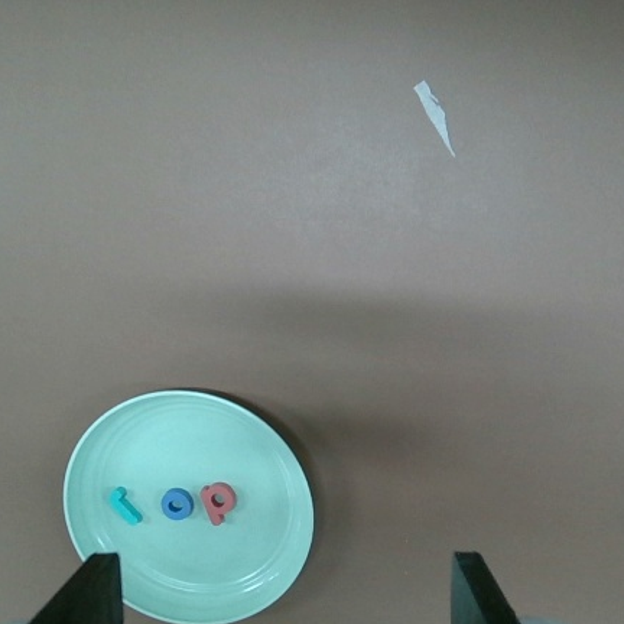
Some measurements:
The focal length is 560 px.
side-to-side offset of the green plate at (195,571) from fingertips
10 cm to the left
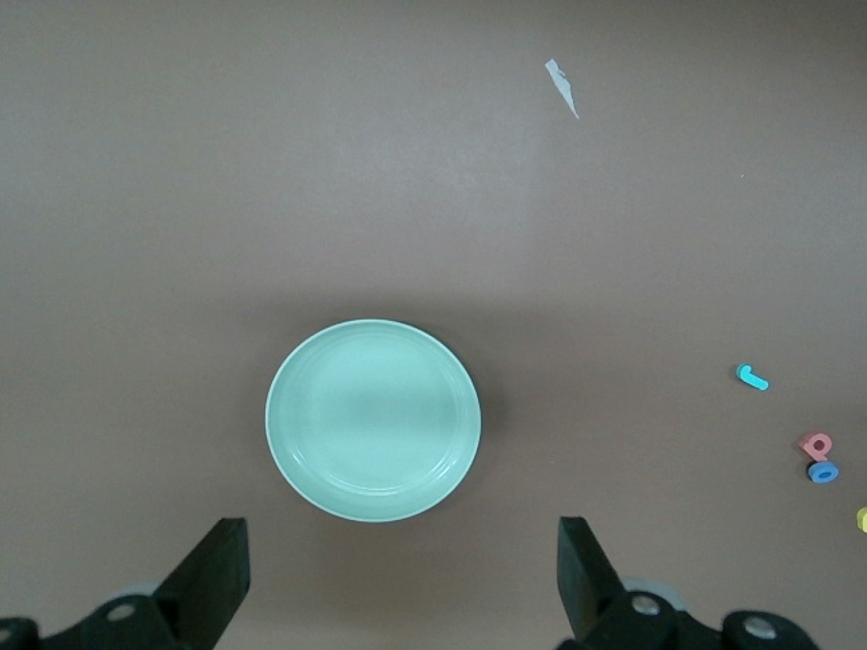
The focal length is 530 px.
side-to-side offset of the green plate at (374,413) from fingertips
5 cm to the left
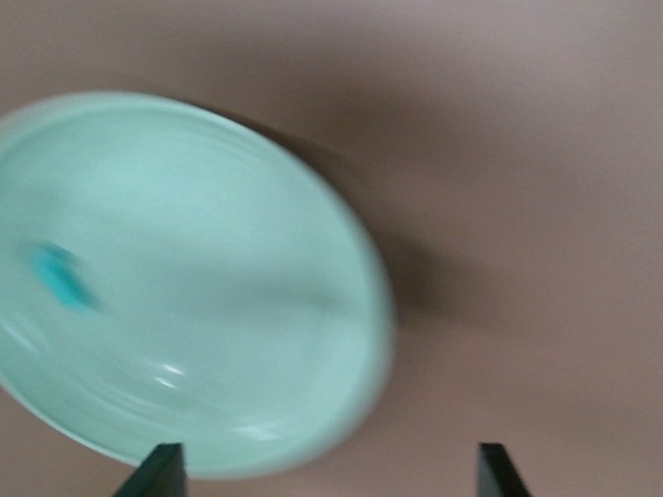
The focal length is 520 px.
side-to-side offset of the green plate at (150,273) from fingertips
9 cm to the left
